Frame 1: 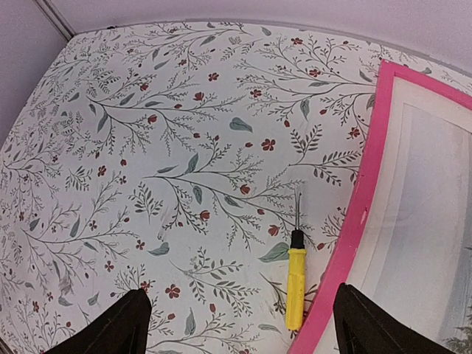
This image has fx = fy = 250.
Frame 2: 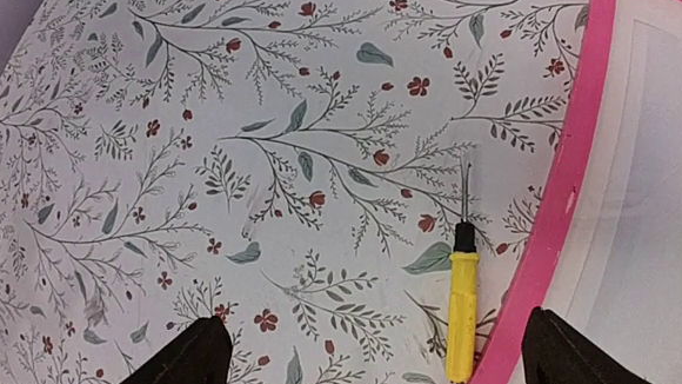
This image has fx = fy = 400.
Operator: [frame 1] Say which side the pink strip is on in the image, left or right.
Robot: Right
